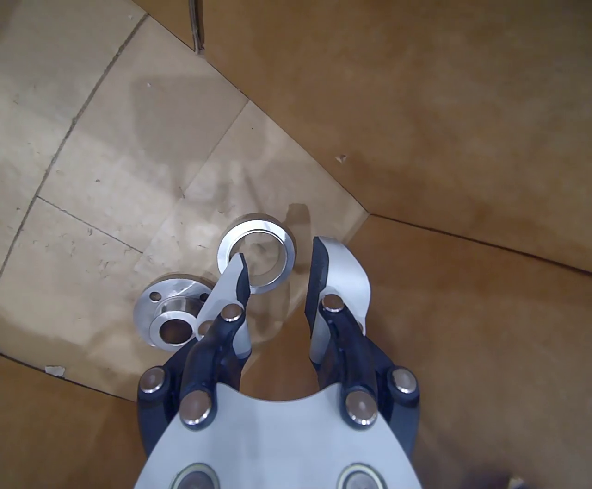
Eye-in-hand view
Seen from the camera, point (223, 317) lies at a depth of 8.4 cm.
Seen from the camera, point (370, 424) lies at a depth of 6.1 cm.
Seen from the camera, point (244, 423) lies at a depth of 6.2 cm.
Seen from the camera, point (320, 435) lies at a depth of 6.0 cm.
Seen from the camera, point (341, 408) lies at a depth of 6.4 cm.
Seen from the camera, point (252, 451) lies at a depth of 5.7 cm.
